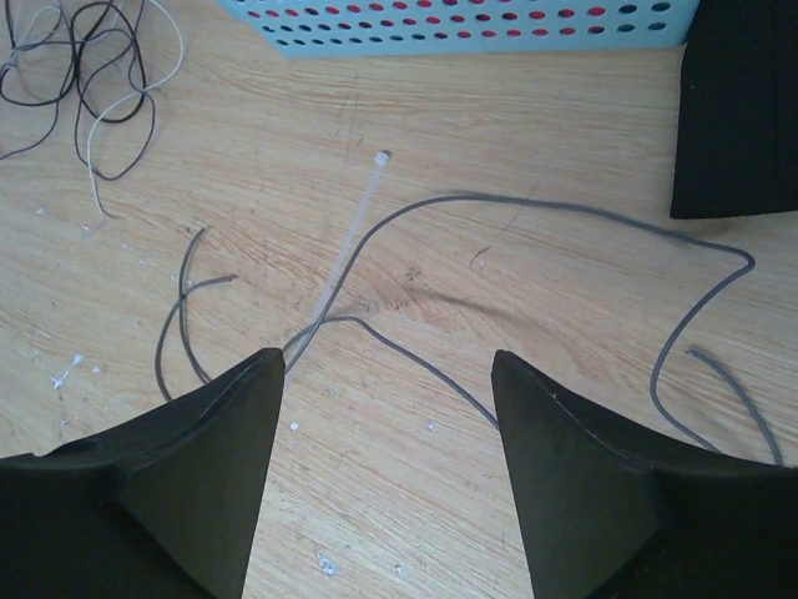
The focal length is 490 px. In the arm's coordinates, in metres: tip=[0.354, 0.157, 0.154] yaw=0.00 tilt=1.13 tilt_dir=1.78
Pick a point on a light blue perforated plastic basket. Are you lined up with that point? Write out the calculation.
Light blue perforated plastic basket: at (303, 28)
Spot straight below the gripper: (492, 381)
Offset right in the picture ≈ -0.103 m
Offset up in the picture ≈ 0.226 m
Picture right, in the arm's axes = (cos(yaw), sin(yaw)) = (cos(0.00), sin(0.00)) = (1.000, 0.000)
Picture up, in the arm's axes = (-sin(yaw), cos(yaw)) = (0.000, 1.000)
Move = offset right * picture right + offset up * picture up = -0.103 * (1.000, 0.000) + 0.226 * (0.000, 1.000) = (-0.103, 0.226) m
Goal = tip + move = (0.354, 0.157) + (-0.103, 0.226) = (0.251, 0.383) m
Length of the move = sqrt((-0.103)^2 + 0.226^2) = 0.248 m
Lined up (within 0.02 m)? 0.248 >= 0.02, so no
